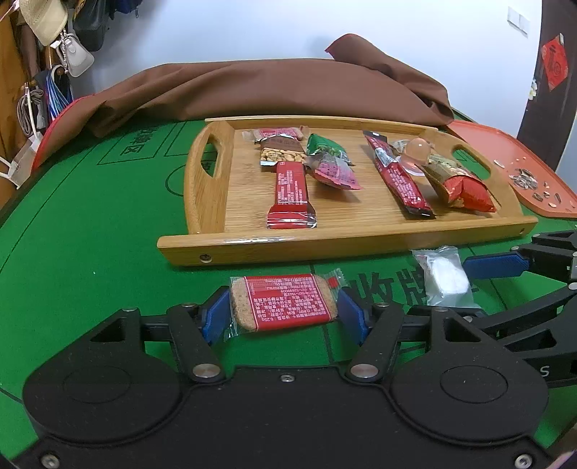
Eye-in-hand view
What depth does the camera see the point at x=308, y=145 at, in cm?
28.7 cm
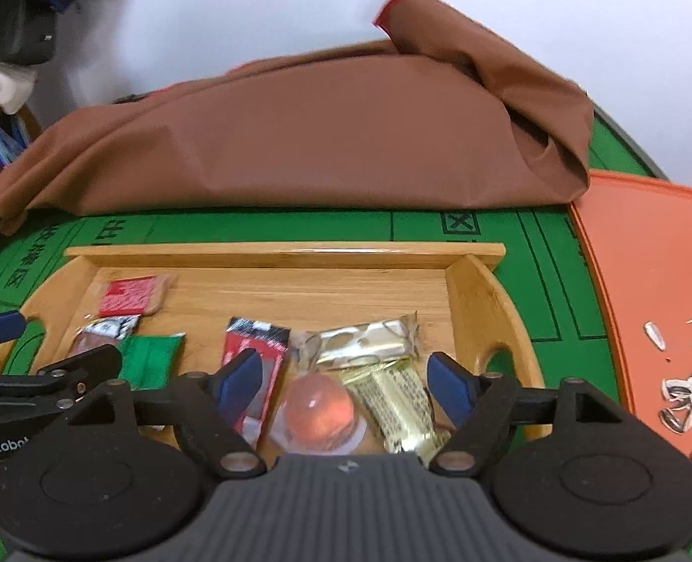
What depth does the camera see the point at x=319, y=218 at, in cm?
32.1 cm
